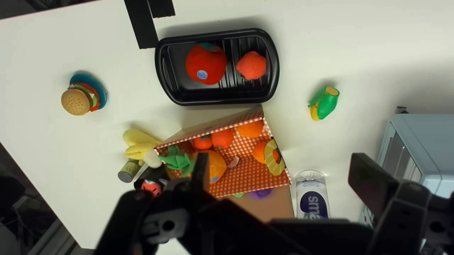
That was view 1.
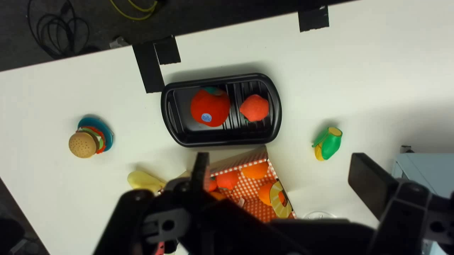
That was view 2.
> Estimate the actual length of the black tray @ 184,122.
26.3 centimetres
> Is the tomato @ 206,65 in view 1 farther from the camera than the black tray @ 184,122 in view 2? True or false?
false
